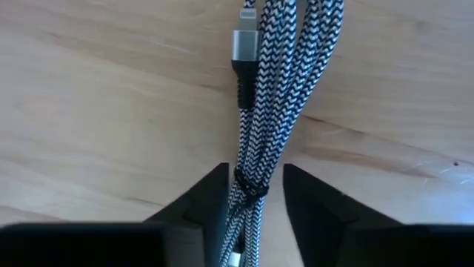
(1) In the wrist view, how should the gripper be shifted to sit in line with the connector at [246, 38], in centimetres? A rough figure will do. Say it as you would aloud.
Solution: left by one centimetre, up by six centimetres
